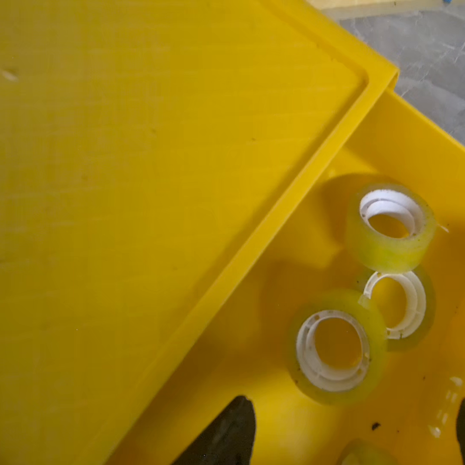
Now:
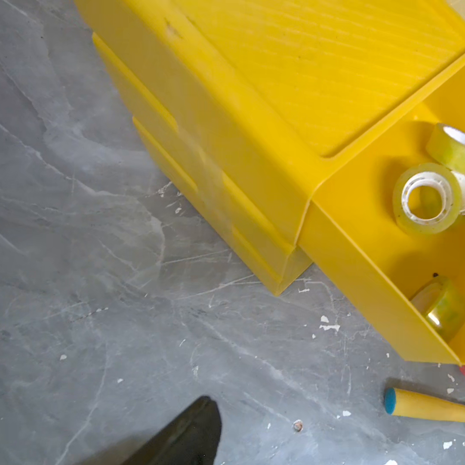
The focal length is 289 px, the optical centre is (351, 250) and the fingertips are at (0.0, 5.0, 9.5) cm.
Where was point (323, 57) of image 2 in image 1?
[51, 239]
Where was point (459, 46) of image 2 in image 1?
[344, 91]
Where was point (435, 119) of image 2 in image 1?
[359, 170]
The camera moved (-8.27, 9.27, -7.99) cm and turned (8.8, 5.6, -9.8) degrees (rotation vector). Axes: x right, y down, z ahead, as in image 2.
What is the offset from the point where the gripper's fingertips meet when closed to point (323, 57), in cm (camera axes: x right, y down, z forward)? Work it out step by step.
In image 1: (51, 239)
Lens distortion: small
Without the rotation = (51, 239) rotated by (-8.8, -5.6, 9.8) degrees = (-8, 225)
Shift in x = -8 - 323 = -331 px
Pixels from centre = -8 - 351 = -359 px
Depth = (focal length × move right - pixels from centre × move ahead) / shift = (289 × (-8.27) - (-359) × (-7.99)) / (-331) = (-2390.03 - 2868.41) / (-331) = -5258.44 / (-331) = 15.9 cm
Right of the camera ≈ -1.6 cm
Down from the camera ≈ -9.9 cm
Offset = (right, down, depth) - fingertips = (-1.6, -9.9, 15.9) - (0.0, 5.0, 9.5) = (-1.6, -14.9, 6.4) cm
Would the fingertips close on that exact spot? no
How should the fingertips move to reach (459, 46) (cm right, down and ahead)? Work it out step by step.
In image 1: (344, 91)
Lens distortion: small
Without the rotation = (344, 91) rotated by (-8.8, -5.6, 9.8) degrees = (339, 143)
Shift in x = 339 - 459 = -120 px
Pixels from centre = 339 - 351 = -12 px
Depth = (focal length × move right - pixels from centre × move ahead) / shift = (289 × (-8.27) - (-12) × (-7.99)) / (-120) = (-2390.03 - 95.88) / (-120) = -2485.91 / (-120) = 20.7 cm
Right of the camera ≈ 7.8 cm
Down from the camera ≈ -13.7 cm
Offset = (right, down, depth) - fingertips = (7.8, -13.7, 20.7) - (0.0, 5.0, 9.5) = (7.8, -18.7, 11.2) cm
Would the fingertips close on that exact spot? no
